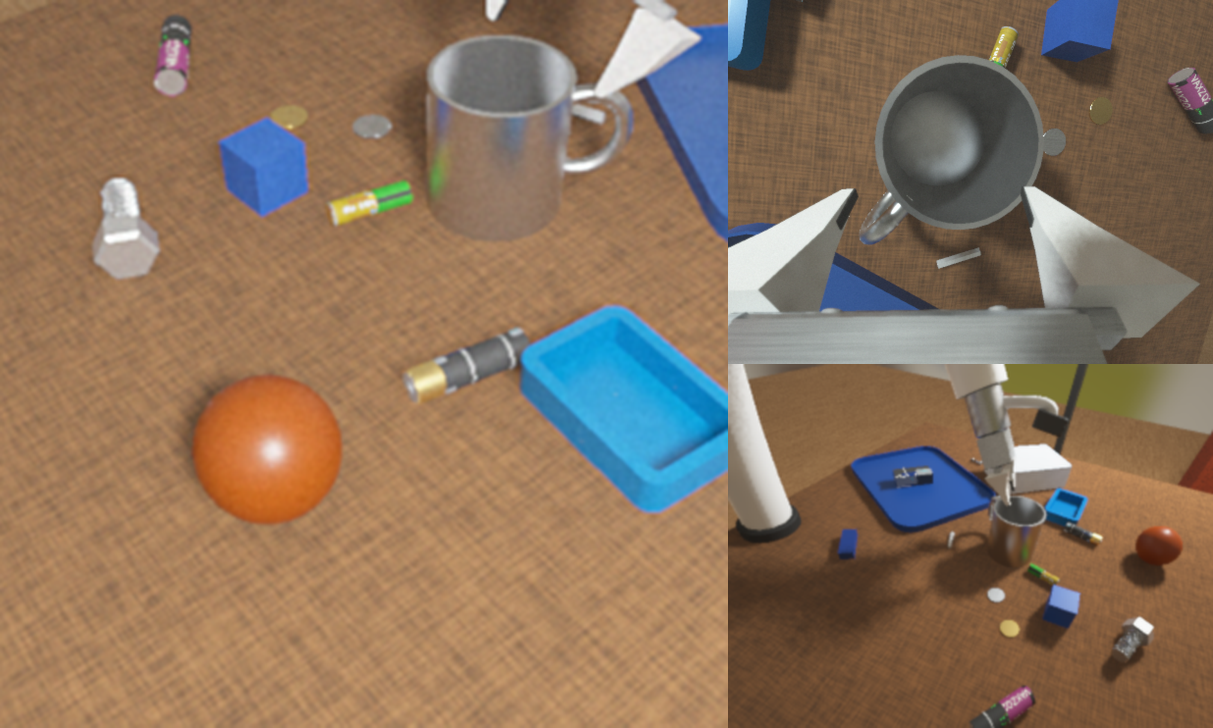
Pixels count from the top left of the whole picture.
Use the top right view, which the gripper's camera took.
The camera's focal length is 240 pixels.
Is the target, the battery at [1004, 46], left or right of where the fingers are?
My answer: right.
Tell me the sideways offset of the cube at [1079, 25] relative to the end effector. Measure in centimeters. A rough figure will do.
Probably 9 centimeters right.
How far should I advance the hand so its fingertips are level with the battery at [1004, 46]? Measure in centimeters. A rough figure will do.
The battery at [1004, 46] is 12 centimeters ahead.
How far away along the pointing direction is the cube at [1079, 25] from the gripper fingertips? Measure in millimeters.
Roughly 118 millimeters.
